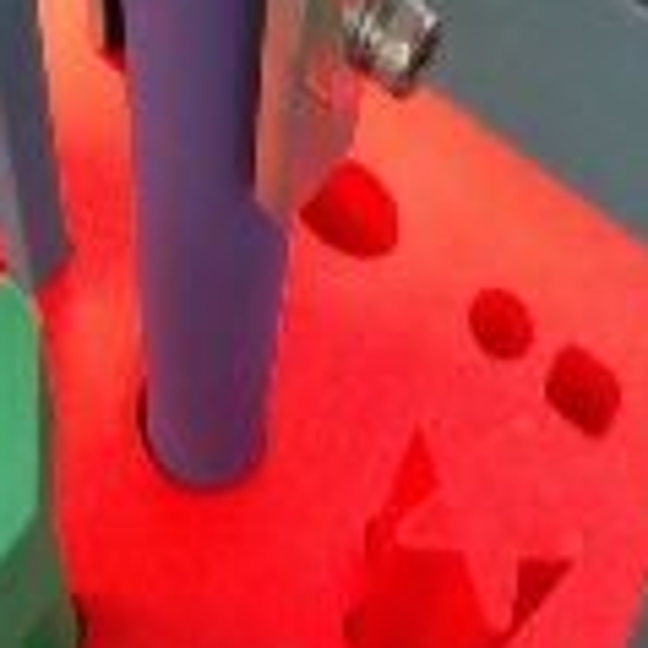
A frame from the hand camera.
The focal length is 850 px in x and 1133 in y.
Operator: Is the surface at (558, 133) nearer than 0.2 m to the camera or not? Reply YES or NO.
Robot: NO
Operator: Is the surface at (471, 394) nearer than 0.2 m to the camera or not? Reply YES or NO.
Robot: NO
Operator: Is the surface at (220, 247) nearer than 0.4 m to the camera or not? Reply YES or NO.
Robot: YES
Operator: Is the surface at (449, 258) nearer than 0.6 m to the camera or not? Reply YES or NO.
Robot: YES
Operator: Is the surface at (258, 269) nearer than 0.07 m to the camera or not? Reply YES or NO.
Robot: NO
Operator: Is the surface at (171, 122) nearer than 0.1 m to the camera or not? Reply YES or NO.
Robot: NO
